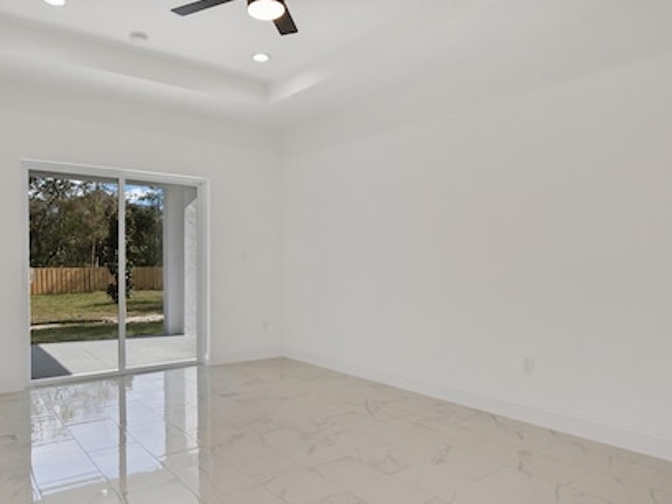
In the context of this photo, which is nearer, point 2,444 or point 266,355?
point 2,444

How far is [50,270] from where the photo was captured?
4.61 metres

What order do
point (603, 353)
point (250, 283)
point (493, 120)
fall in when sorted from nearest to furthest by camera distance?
1. point (603, 353)
2. point (493, 120)
3. point (250, 283)

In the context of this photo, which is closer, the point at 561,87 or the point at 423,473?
the point at 423,473

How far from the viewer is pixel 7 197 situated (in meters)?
4.28

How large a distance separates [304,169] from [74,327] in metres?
2.98

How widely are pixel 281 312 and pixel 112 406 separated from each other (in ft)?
8.49

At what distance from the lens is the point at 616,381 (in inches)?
137

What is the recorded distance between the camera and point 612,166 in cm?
352

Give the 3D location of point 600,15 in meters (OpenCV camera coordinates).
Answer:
(1.64, -1.48, 3.45)

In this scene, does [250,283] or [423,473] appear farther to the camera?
[250,283]

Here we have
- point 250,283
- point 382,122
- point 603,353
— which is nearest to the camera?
point 603,353

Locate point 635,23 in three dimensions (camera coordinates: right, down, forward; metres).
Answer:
(1.82, -1.40, 3.39)

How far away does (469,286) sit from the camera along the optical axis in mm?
4360

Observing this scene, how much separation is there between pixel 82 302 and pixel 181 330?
1.16 m

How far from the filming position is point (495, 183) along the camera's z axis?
420cm

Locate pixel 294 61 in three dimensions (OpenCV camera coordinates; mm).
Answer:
(-379, -1683, 4596)

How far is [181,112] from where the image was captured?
17.5 feet

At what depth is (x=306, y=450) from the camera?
317 cm

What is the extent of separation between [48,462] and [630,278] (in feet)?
12.2

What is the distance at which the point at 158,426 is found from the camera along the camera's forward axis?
11.6ft

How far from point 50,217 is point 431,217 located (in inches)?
138

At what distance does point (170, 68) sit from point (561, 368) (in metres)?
4.02
